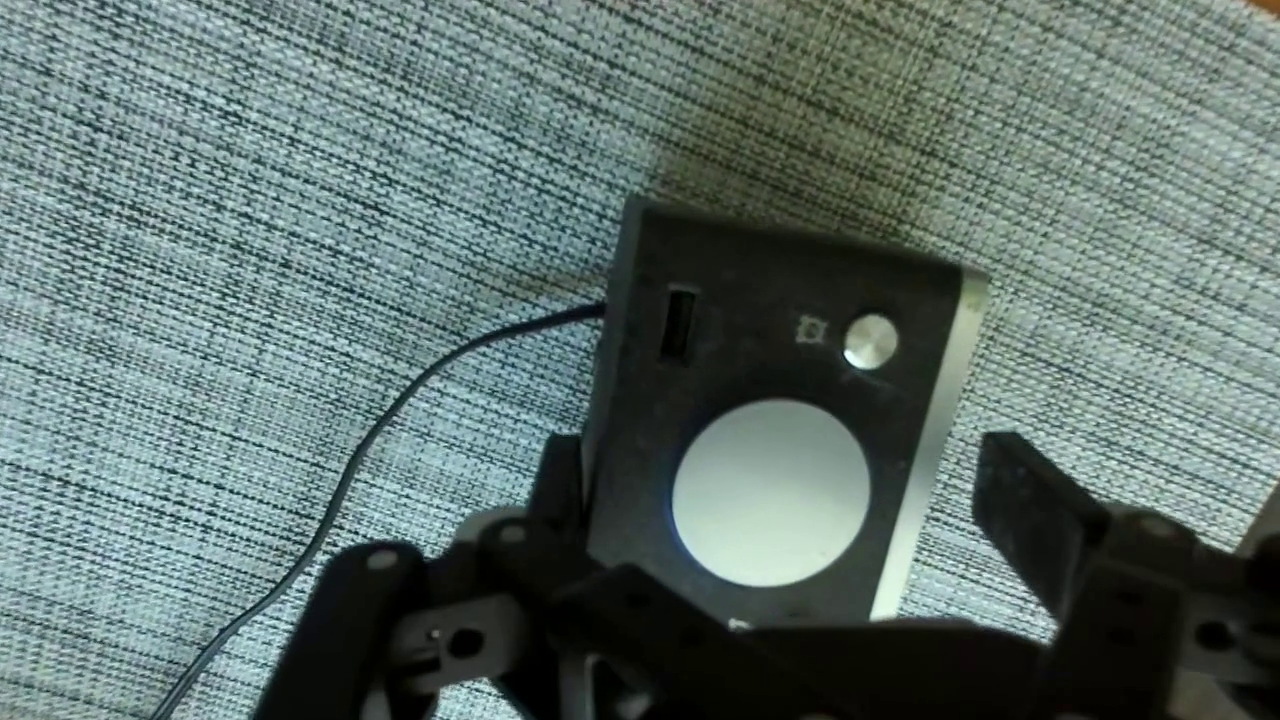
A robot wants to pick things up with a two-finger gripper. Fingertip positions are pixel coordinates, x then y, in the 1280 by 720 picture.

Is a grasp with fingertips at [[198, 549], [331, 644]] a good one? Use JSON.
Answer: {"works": true}

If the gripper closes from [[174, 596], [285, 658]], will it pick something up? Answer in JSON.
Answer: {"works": true}

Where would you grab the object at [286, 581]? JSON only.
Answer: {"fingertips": [[235, 560], [315, 615]]}

